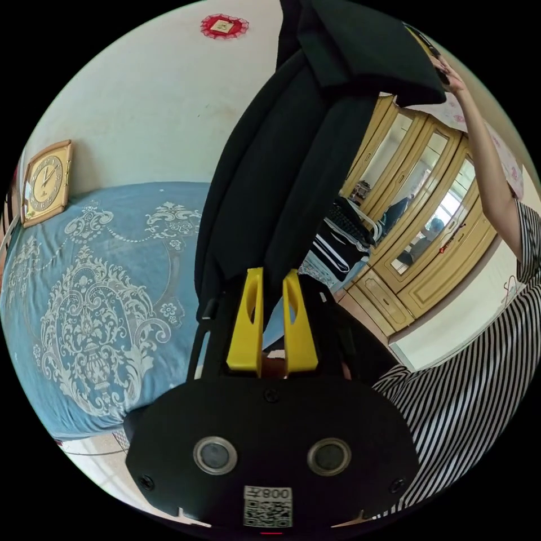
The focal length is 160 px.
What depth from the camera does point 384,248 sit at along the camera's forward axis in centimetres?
138.8

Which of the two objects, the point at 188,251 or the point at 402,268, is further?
the point at 402,268

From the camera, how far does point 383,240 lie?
135.3cm

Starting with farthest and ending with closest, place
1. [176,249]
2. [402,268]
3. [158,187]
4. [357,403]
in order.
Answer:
[402,268]
[158,187]
[176,249]
[357,403]

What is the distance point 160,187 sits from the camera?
2.299 feet

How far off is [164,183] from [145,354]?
961 mm

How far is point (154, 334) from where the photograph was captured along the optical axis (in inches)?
11.43

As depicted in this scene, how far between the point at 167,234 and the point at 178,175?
2.031ft

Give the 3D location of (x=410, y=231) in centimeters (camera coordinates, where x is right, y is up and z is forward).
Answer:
(130.0, 41.1, 112.4)

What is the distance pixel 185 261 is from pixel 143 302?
0.634 ft

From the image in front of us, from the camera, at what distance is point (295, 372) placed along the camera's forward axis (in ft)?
0.201

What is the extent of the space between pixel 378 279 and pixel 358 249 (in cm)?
95.7

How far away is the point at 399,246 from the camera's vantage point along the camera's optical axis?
1254 millimetres

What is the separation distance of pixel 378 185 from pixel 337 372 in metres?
1.783

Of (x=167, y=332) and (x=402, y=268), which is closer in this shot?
(x=167, y=332)

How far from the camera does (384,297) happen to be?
5.278ft

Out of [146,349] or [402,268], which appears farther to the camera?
[402,268]

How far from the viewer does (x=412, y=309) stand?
134.6cm

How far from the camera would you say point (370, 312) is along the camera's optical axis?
180.2 centimetres

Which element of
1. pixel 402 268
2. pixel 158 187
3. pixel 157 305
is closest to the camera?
pixel 157 305

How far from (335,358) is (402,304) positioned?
2.033m

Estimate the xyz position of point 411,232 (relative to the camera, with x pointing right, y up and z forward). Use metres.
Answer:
(1.304, 0.400, 1.121)

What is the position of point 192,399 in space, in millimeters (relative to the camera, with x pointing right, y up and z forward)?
(-30, -46, 43)
